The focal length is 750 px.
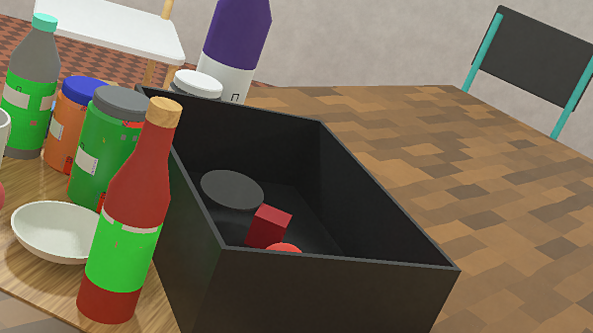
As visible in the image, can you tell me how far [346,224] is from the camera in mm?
1063

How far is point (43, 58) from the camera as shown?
93.5cm

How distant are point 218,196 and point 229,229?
2.05 inches

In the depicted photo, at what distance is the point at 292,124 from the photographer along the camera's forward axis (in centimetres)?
115.2

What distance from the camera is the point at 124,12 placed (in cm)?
243.2

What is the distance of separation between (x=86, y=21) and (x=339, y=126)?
3.265ft

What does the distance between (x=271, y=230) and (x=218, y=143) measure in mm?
206

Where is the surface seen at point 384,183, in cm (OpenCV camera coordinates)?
(16.2, 3.1, 138.3)

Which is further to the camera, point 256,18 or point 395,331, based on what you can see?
point 256,18

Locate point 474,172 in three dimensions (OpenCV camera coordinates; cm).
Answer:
(38.6, 1.3, 163.6)

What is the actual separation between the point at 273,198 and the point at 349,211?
13.7cm

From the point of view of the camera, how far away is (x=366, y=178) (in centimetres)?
103.7

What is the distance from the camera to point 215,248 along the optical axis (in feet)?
2.377

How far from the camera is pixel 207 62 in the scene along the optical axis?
3.786ft

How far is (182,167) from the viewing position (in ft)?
2.768

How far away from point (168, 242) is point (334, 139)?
36.8 centimetres

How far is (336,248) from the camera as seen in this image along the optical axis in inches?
41.91

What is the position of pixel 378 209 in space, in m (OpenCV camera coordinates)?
(0.108, 0.058, 1.003)

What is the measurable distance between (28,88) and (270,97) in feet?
2.372
